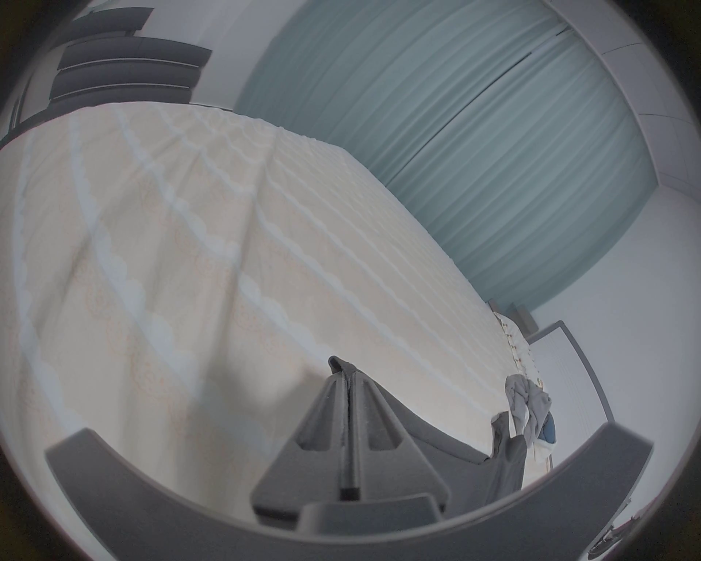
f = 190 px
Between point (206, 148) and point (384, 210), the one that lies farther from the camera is point (384, 210).
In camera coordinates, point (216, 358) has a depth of 93 millimetres.
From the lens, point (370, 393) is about 75 millimetres away.
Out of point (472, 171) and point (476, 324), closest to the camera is point (476, 324).
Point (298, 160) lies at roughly 377 millimetres from the camera.
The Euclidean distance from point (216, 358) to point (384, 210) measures 606 millimetres.
